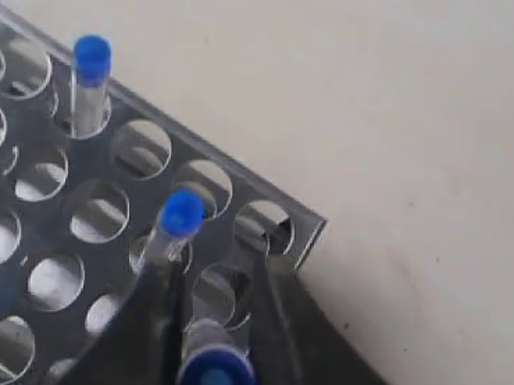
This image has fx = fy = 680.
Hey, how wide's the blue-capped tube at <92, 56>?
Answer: 12 millimeters, roughly.
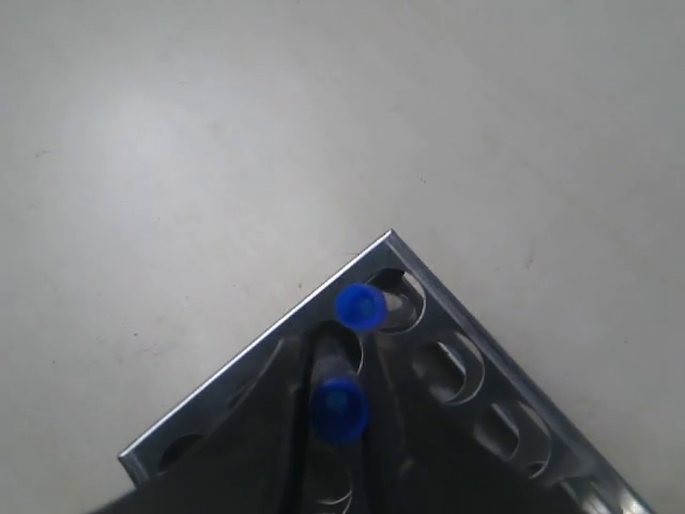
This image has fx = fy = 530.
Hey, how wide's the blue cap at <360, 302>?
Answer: 13 millimeters, roughly.
